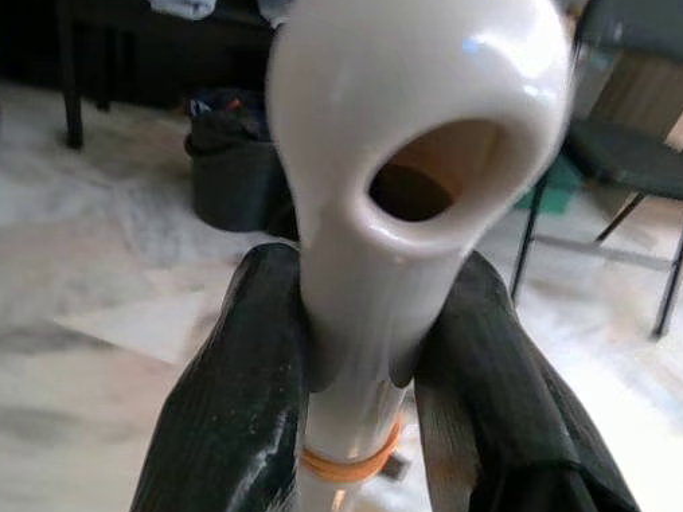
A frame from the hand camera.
**Question:** the spot at pixel (26, 488) or the spot at pixel (363, 2) nearer to camera
**Answer:** the spot at pixel (363, 2)

**Question:** Tell me by how much the spot at pixel (63, 469) is farther from the camera than the spot at pixel (492, 301).
**Answer:** approx. 739 mm

**Question:** If I'm looking through this camera, how far away is the spot at pixel (369, 234)?
**Answer:** approx. 63 mm

**Question:** How far is the spot at pixel (26, 488) located from the spot at pixel (277, 121)?
**Answer:** approx. 937 mm

**Question:** distance from camera to the spot at pixel (277, 121)?
**Answer:** approx. 64 mm

**Question:** How far is the spot at pixel (492, 301) located from the spot at pixel (593, 442)?
**Answer:** approx. 23 mm

**Question:** Can you measure the spot at pixel (363, 2) to the spot at pixel (369, 234)?
**Answer:** approx. 27 mm

